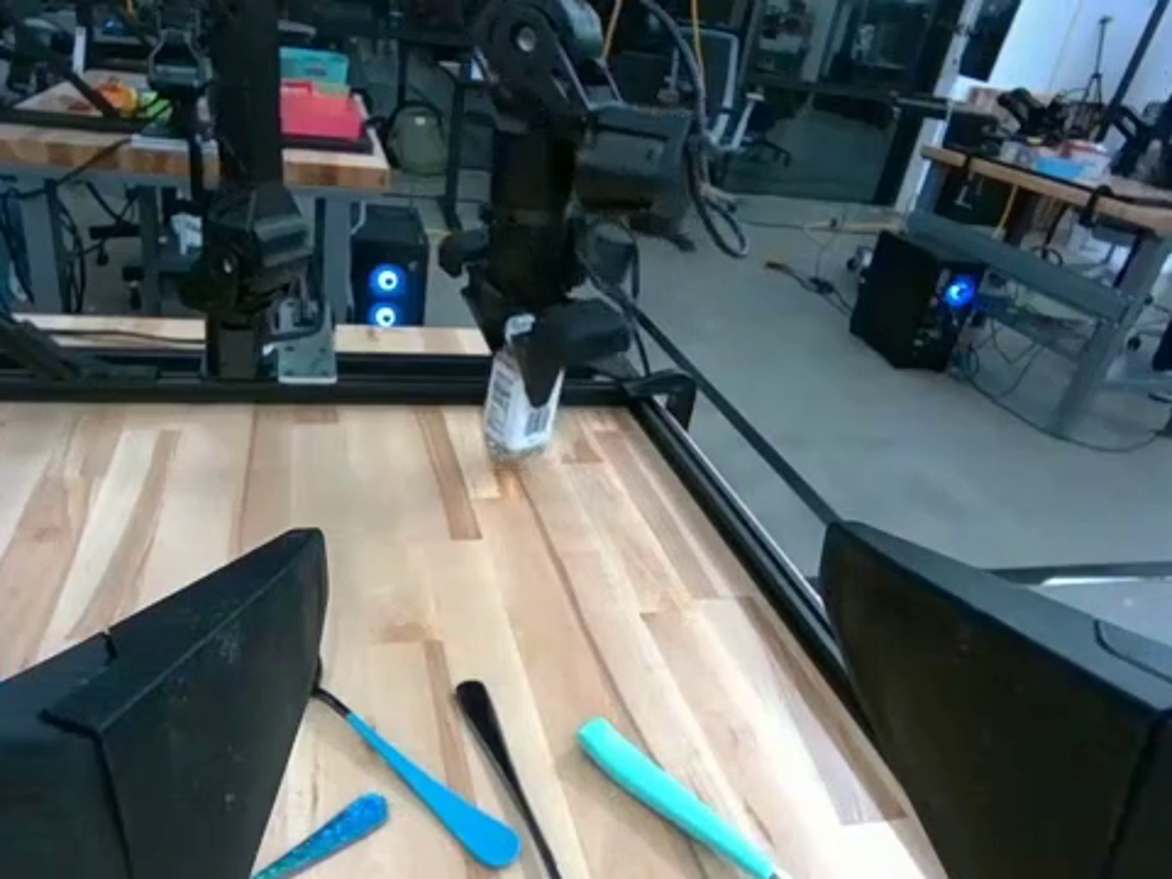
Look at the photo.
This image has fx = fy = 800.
The black box at column 921, row 282 sits 3.3 m from the camera.
The true width of the black box at column 921, row 282 is 0.5 m.
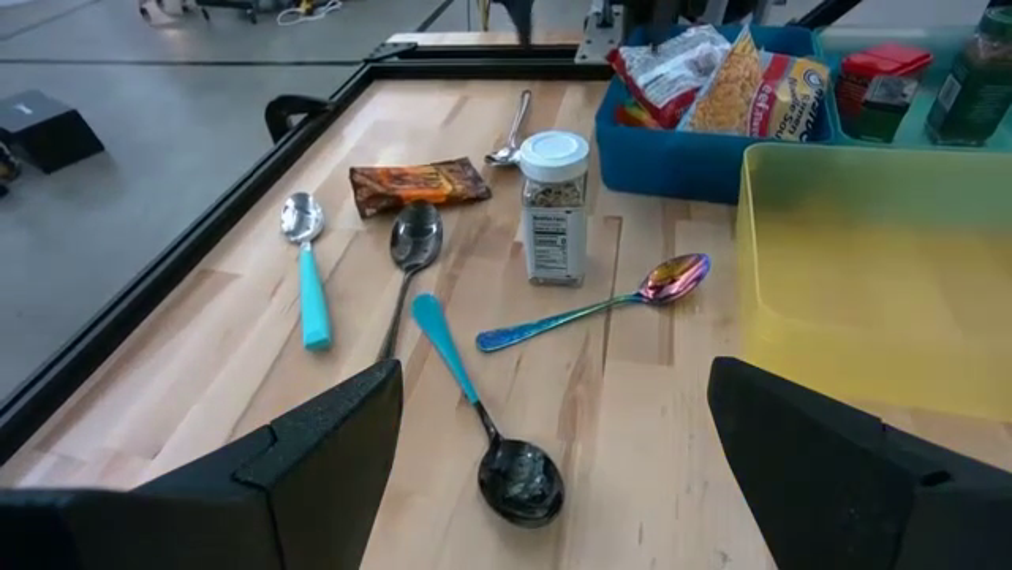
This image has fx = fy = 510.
The blue bin at column 661, row 163 sits 0.4 m from the camera.
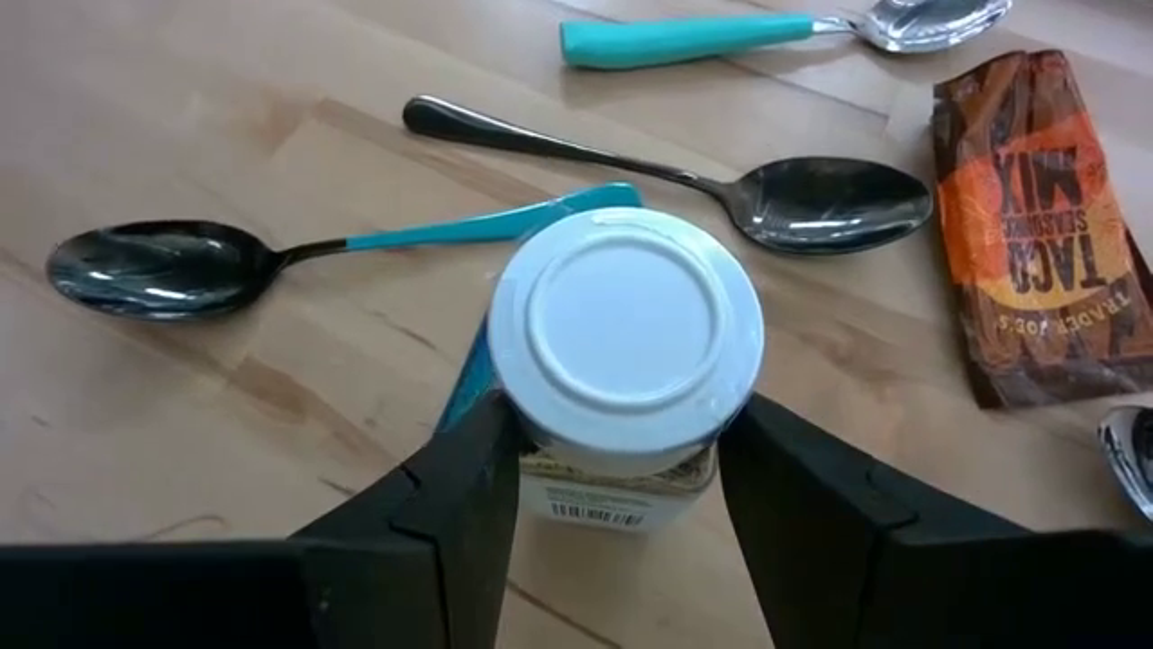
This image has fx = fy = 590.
The white lid sits 0.1 m from the camera.
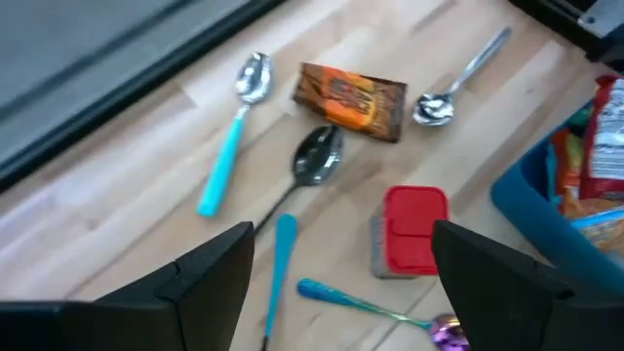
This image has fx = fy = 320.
The brown snack wrapper at column 358, row 100 sits 0.3 m from the camera.
